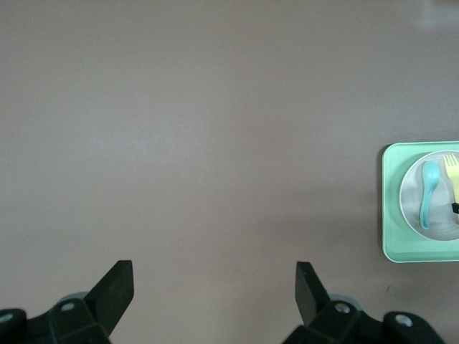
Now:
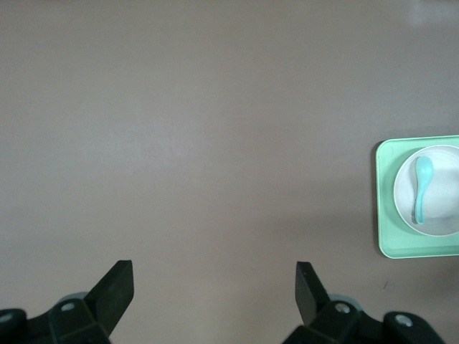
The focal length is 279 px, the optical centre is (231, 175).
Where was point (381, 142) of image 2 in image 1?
[389, 145]
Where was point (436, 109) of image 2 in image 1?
[444, 114]
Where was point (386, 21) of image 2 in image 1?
[397, 24]
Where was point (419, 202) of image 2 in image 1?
[425, 207]
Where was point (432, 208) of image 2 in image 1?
[437, 213]
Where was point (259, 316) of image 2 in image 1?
[261, 316]
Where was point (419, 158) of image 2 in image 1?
[426, 162]
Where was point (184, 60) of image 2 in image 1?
[193, 57]
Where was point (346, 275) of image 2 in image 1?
[349, 278]
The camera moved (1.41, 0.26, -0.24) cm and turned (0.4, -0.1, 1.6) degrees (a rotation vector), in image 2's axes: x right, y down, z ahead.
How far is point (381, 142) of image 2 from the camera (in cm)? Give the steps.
Same point in image 1: (389, 145)
Lens distortion: small
Corrected for the turn = (389, 145) rotated by (-0.4, 0.1, -1.6) degrees = (389, 143)
Disparity in x = 389 − 381 = 8 px, too small to triangulate
Depth by eye ≈ 61.7 cm
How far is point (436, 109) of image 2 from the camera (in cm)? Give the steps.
Same point in image 1: (444, 114)
Lens distortion: small
Corrected for the turn = (444, 114) rotated by (-0.4, 0.1, -1.6) degrees = (443, 110)
Disparity in x = 443 − 436 = 7 px, too small to triangulate
Depth by eye ≈ 61.2 cm
